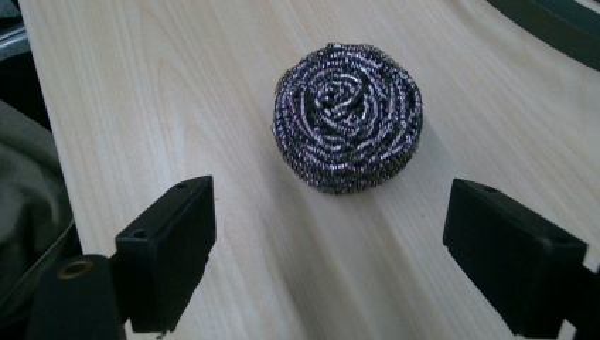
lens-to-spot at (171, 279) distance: 0.069 metres
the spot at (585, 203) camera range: 0.131 metres
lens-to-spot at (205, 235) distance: 0.087 metres
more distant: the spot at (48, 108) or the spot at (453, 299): the spot at (48, 108)
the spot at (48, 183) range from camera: 0.265 metres
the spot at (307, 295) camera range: 0.133 metres
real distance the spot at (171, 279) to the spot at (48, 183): 0.272 metres
